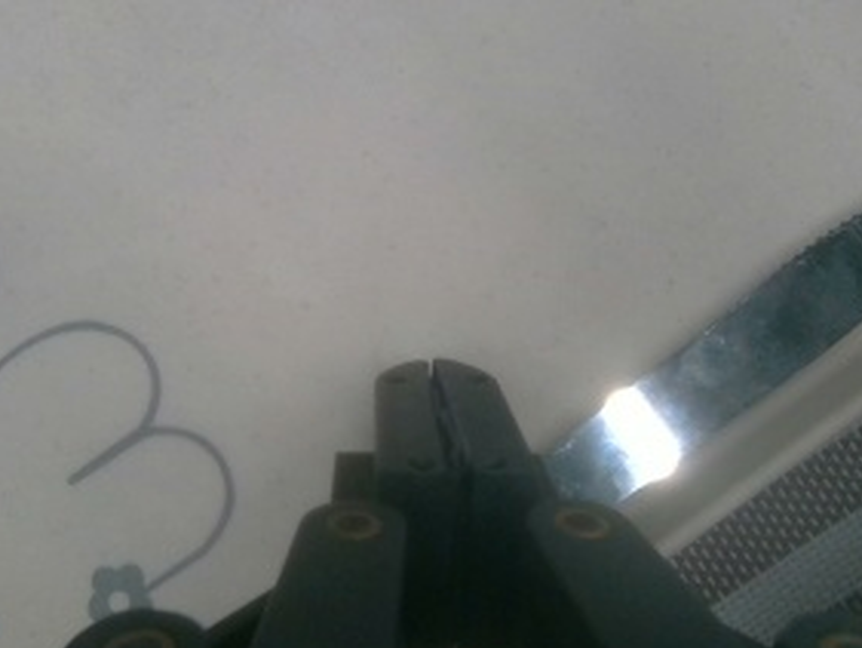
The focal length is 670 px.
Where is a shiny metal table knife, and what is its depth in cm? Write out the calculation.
Position in the image: (842, 277)
Opposite edges: (758, 286), (815, 358)
Size in pixels = √((815 − 758)² + (358 − 286)²) = 92 px
Physical size ≈ 1.6 cm
Distance from the camera = focal length × physical size / size in pixels = 670 × 1.6 / 92 = 11.7 cm
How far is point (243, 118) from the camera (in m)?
0.122
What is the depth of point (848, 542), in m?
0.113
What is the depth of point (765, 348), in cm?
11.7
